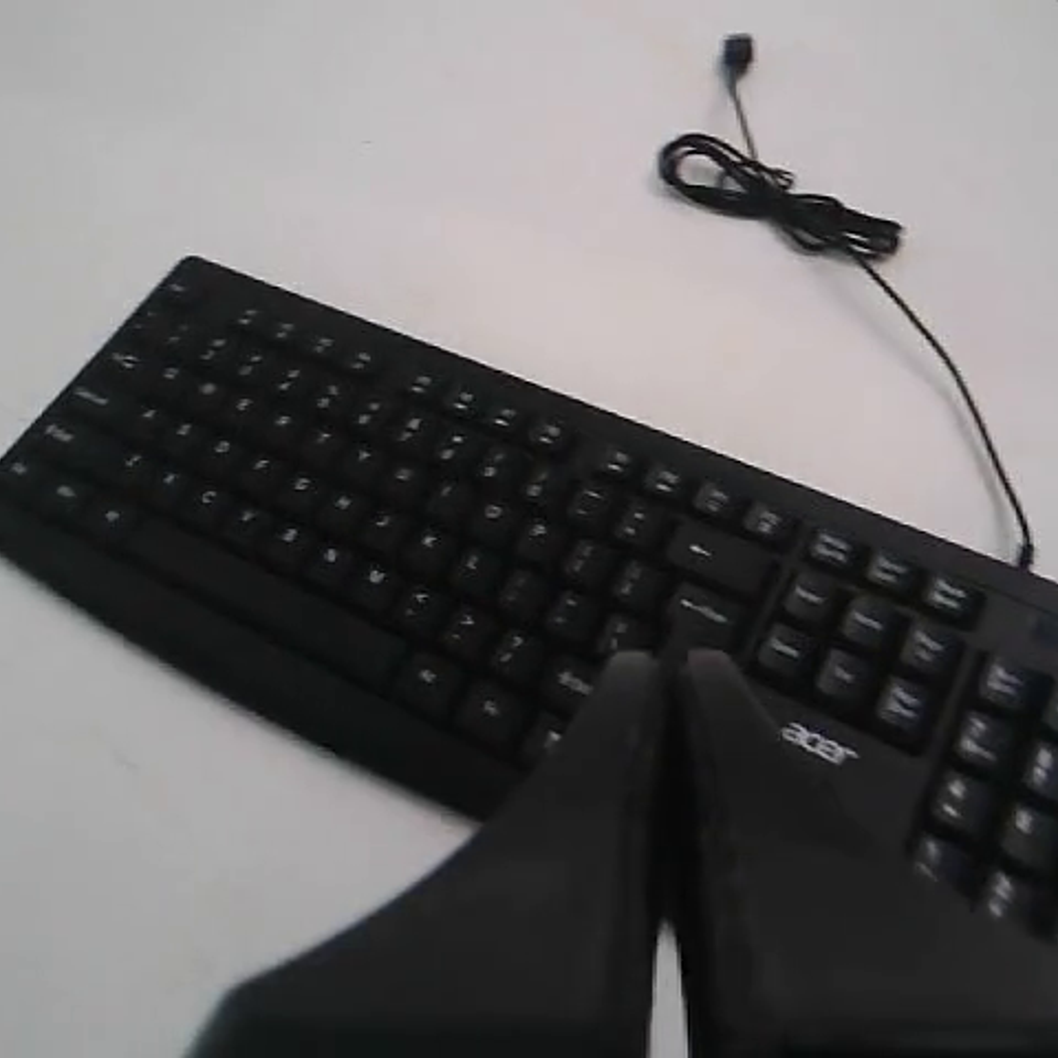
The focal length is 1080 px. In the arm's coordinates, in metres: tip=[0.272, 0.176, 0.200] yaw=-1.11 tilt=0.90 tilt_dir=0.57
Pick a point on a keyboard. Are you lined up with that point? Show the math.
Keyboard: pixel (344, 508)
Spot straight below the gripper: (736, 997)
Offset right in the image ≈ -0.132 m
Offset up in the image ≈ 0.155 m
Image right, in the arm's axes = (cos(yaw), sin(yaw)) = (cos(-1.11), sin(-1.11)) = (0.445, -0.896)
Image up, in the arm's axes = (-sin(yaw), cos(yaw)) = (0.896, 0.445)
Move = offset right * image right + offset up * image up = -0.132 * (0.445, -0.896) + 0.155 * (0.896, 0.445) = (0.080, 0.187) m
New position = tip + move = (0.272, 0.176) + (0.080, 0.187) = (0.352, 0.363) m
Distance to move = sqrt(0.080^2 + 0.187^2) = 0.203 m
Lined up (within 0.02 m)? 0.203 >= 0.02, so no
